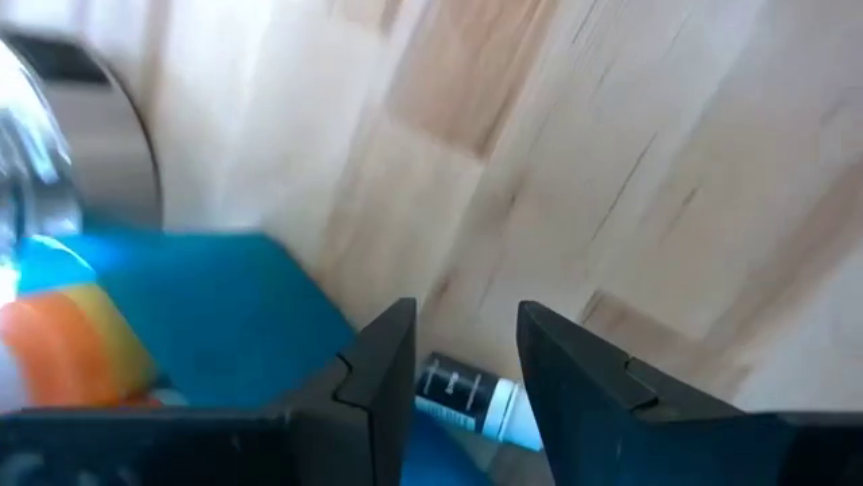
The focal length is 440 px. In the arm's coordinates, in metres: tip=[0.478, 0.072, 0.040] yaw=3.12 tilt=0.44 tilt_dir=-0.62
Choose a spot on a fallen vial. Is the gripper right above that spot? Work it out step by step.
Fallen vial: pixel (465, 396)
Spot straight below the gripper: (499, 299)
Error right in the image ≈ -0.007 m
Error up in the image ≈ -0.028 m
Image right, in the arm's axes = (cos(yaw), sin(yaw)) = (cos(3.12), sin(3.12)) = (-1.000, 0.022)
Image up, in the arm's axes = (-sin(yaw), cos(yaw)) = (-0.022, -1.000)
Move = error right · image right + error up · image up = -0.007 · (-1.000, 0.022) + (-0.028) · (-0.022, -1.000) = (0.008, 0.028) m
Target = tip + move = (0.478, 0.072) + (0.008, 0.028) = (0.486, 0.100) m
Distance to move = √(0.008² + 0.028²) = 0.029 m
Lined up (within 0.02 m)? 0.029 ≥ 0.02, so no
